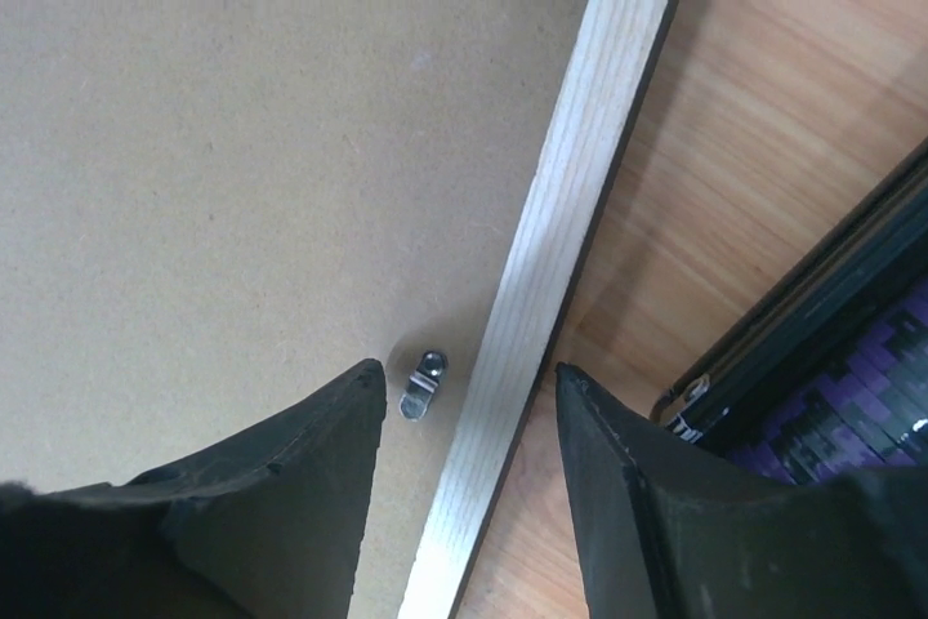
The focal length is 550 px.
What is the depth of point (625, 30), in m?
0.108
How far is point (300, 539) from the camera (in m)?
0.084
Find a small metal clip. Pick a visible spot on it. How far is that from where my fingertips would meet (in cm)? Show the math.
Where the fingertips would meet: pixel (472, 373), depth ≈ 14.9 cm
Small metal clip: pixel (429, 370), depth ≈ 15.6 cm
Forward = object depth - fingertip depth = 15.6 - 14.9 = 0.7 cm
Right of the fingertips ≈ -1.2 cm
Down from the fingertips ≈ 0.0 cm
Straight-line distance = sqrt(forward^2 + right^2 + down^2) = sqrt(0.7^2 + (-1.2)^2 + 0.0^2) = 1.4 cm
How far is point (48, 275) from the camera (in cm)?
19.1
